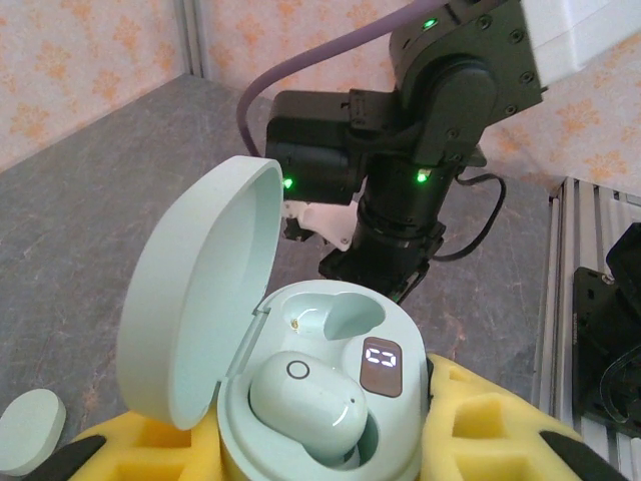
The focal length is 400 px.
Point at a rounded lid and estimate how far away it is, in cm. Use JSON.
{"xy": [225, 204], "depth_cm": 6.2}
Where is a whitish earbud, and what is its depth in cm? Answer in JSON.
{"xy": [305, 400], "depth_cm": 6.5}
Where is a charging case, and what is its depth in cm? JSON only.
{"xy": [196, 335], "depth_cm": 7.5}
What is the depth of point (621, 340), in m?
0.383
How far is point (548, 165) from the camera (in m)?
0.645
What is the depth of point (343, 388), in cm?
6.8
